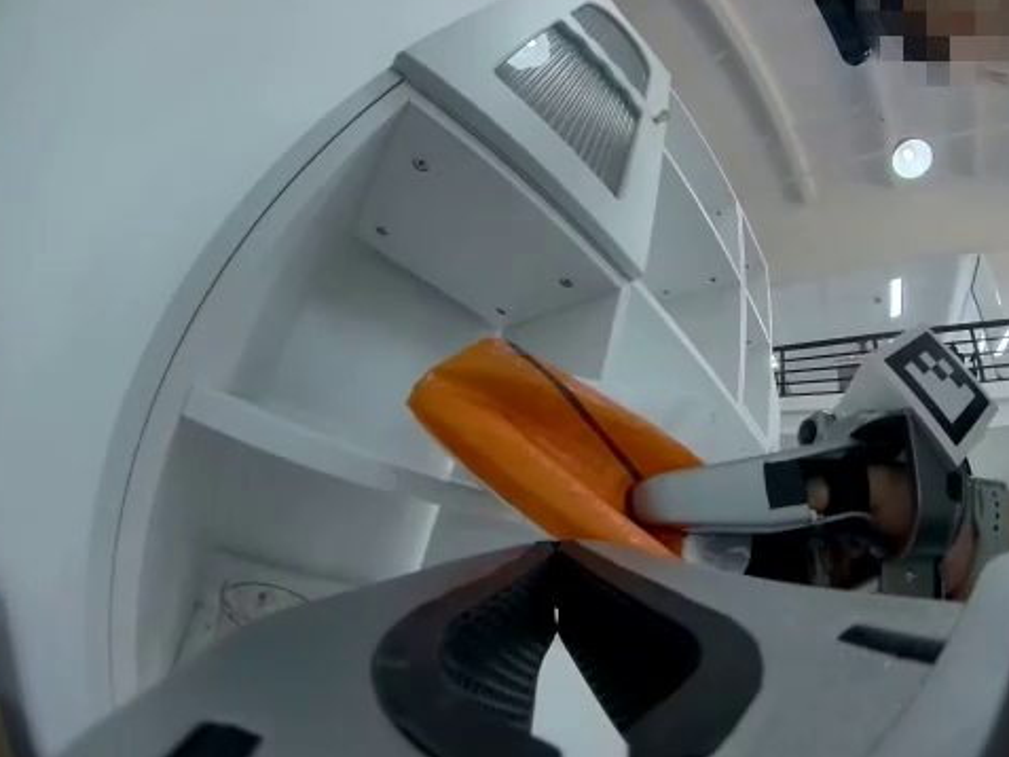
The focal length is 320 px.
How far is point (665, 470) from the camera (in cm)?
15.2
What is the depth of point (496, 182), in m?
0.239
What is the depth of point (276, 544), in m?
0.281
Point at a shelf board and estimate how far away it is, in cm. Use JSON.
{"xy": [292, 440], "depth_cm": 13.2}
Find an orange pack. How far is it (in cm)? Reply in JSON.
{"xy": [542, 445], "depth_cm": 15.3}
